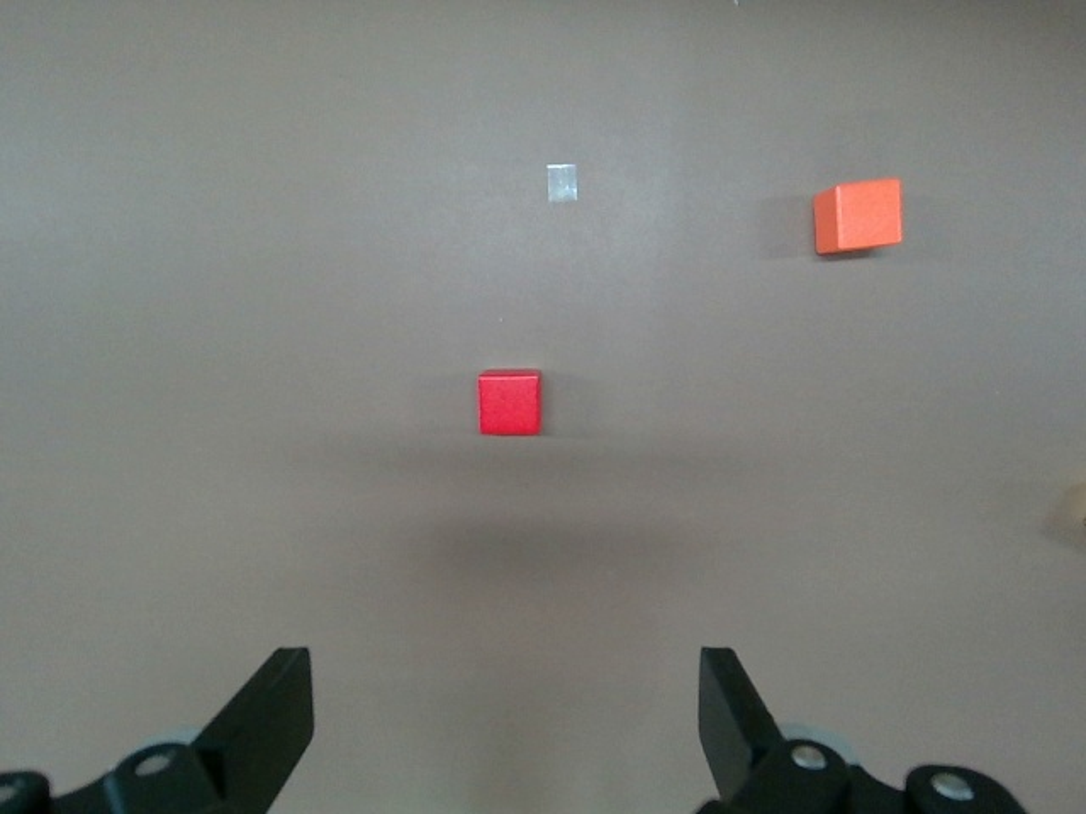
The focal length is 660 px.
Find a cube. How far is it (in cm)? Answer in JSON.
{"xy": [857, 216], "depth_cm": 51.0}
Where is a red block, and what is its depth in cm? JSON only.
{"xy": [511, 394], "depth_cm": 53.4}
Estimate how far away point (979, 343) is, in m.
0.565
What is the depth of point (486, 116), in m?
0.543
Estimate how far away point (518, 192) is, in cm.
55.3
